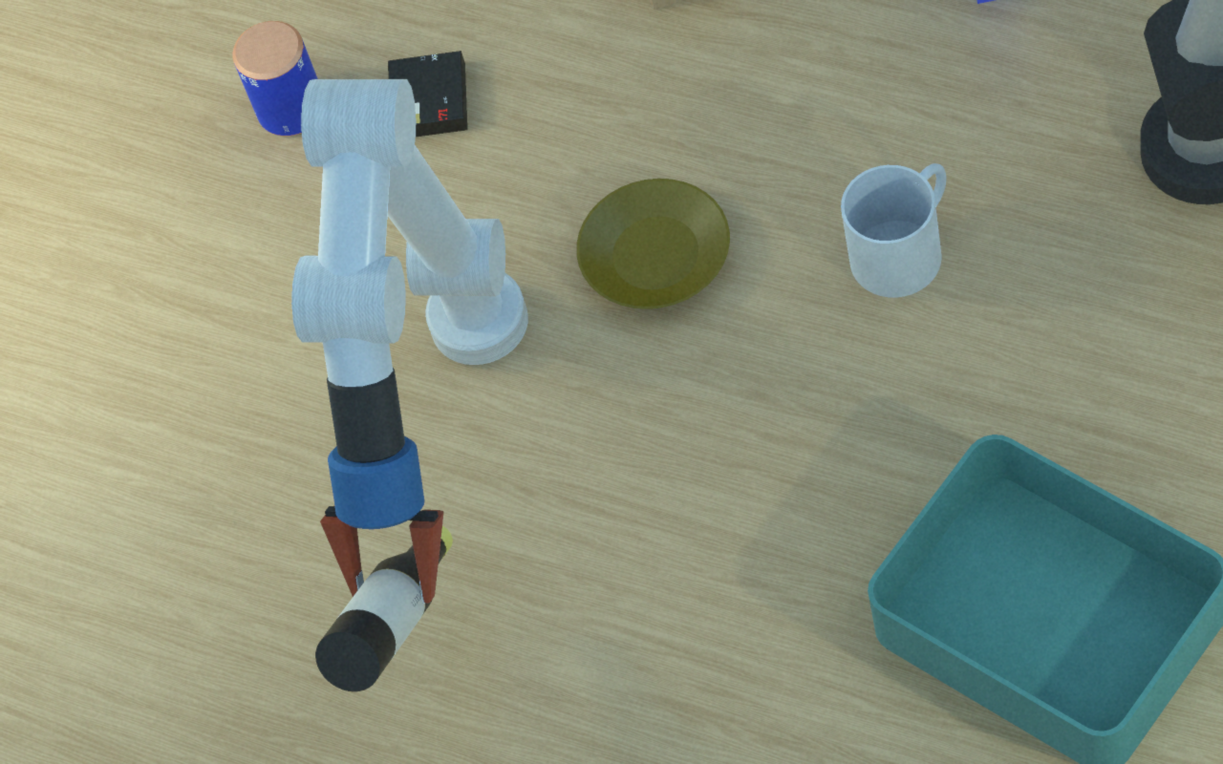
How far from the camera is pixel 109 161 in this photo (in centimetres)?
343.7

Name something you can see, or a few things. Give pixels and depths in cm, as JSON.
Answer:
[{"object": "bottle", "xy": [375, 623], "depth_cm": 285.0}, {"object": "bin", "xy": [1048, 601], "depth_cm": 301.1}]

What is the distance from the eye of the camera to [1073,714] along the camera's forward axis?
2.950m

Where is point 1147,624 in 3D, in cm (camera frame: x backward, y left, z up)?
(-298.5, -49.0, -22.1)

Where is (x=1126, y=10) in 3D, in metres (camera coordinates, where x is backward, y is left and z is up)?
(-3.339, -0.527, 0.381)

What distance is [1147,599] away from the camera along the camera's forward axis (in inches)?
118.00

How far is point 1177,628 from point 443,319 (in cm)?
78.2

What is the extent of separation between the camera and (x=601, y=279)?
3.251m

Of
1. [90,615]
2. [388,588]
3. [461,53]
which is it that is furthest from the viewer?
[461,53]

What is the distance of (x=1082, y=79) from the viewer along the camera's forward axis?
3304mm

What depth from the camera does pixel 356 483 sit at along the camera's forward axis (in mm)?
2849

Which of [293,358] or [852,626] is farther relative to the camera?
[293,358]

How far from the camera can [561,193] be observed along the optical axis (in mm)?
3330

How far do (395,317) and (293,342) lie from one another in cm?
49.4

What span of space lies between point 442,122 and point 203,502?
18.82 inches

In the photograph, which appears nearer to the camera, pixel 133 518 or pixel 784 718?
pixel 784 718

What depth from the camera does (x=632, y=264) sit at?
326.8 centimetres

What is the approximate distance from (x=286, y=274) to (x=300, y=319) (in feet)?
1.788
